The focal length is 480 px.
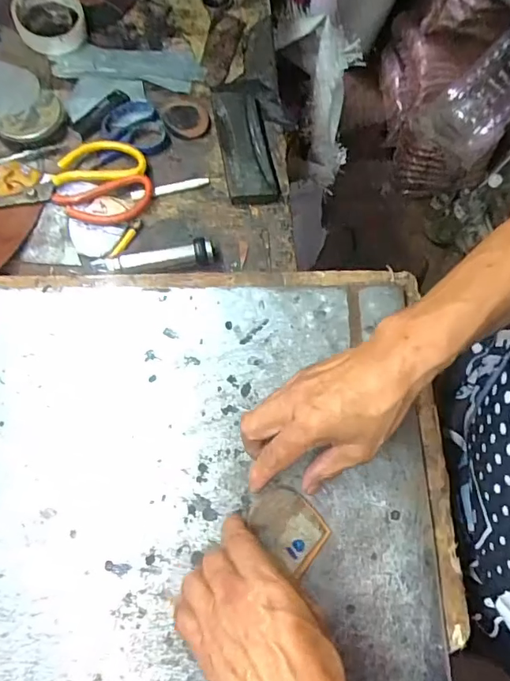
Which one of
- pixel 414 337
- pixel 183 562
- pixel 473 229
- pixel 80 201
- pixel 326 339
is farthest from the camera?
pixel 473 229

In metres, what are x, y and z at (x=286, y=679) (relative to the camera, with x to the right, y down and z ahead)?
(0.017, 0.183, 0.261)

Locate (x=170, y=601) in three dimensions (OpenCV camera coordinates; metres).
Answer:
(-0.064, 0.196, 0.363)

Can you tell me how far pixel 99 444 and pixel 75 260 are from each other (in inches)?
7.70

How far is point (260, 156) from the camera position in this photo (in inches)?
21.73

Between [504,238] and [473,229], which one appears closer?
[504,238]

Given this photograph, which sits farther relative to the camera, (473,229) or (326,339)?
(473,229)

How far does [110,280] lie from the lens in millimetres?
455

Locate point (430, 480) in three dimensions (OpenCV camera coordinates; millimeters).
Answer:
(146, 117, 403)

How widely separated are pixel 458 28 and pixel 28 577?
1859 millimetres

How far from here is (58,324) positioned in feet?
1.445

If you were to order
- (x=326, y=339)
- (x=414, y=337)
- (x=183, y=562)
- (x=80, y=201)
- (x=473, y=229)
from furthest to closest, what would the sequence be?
(x=473, y=229) → (x=80, y=201) → (x=326, y=339) → (x=183, y=562) → (x=414, y=337)

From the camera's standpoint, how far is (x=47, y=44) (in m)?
0.608

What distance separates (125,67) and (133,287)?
344mm

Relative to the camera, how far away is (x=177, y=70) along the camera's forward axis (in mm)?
629

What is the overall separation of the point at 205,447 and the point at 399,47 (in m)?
1.807

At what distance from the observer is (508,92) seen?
141.9 centimetres

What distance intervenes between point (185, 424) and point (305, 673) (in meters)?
0.206

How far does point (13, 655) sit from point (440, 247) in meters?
1.613

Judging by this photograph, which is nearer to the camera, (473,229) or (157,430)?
(157,430)

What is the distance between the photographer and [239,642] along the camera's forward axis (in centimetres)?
28.1

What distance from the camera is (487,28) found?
1531 millimetres

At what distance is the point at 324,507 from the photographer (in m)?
0.391
